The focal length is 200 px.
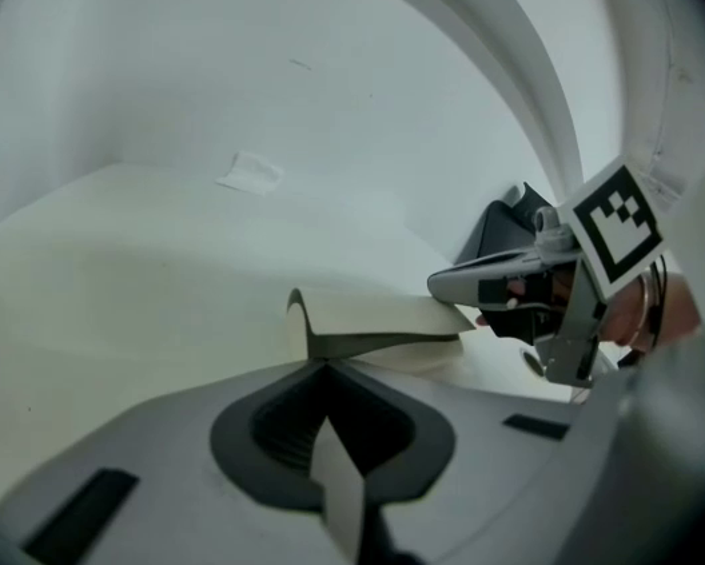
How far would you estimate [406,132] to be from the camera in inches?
16.96

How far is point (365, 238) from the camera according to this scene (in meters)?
0.367

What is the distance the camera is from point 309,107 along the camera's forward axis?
0.321 metres

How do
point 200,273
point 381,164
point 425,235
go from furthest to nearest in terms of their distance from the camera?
point 425,235 → point 381,164 → point 200,273

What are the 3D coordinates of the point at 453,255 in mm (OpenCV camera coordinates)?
(439, -109, 834)

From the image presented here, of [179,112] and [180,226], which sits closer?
[180,226]

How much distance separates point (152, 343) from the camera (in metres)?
0.088

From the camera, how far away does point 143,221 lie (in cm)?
15.1

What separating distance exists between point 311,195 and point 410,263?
0.941 ft

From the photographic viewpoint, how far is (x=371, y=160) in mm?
453

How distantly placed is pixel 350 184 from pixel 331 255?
296 mm

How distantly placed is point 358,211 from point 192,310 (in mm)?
450

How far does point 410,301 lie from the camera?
0.531 feet

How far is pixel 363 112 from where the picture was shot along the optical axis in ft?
1.203

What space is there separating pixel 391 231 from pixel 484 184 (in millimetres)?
490

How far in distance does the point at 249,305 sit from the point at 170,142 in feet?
1.376

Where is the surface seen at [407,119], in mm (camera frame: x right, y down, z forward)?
(150, -403, 408)

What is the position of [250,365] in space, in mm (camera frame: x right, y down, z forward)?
(-63, 54, 114)

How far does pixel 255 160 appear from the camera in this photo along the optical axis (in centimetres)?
35.3

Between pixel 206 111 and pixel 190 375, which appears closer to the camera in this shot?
pixel 190 375

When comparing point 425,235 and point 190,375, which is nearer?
point 190,375

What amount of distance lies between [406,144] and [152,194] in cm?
56.0

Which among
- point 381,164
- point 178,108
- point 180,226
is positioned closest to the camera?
point 180,226
